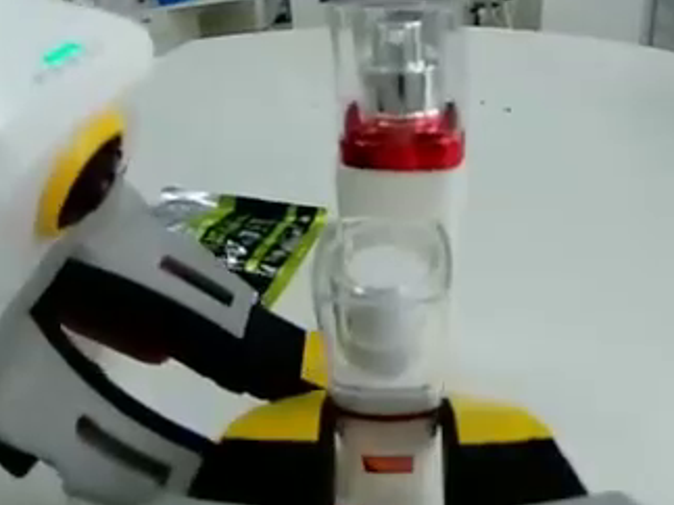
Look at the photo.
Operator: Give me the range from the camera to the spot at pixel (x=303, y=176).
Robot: Approx. 36.6 cm.
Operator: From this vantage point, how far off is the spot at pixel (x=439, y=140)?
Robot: Approx. 11.5 cm.
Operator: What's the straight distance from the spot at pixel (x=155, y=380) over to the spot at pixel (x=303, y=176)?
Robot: Approx. 21.5 cm.
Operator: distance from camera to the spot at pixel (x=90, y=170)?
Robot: Approx. 6.6 cm.
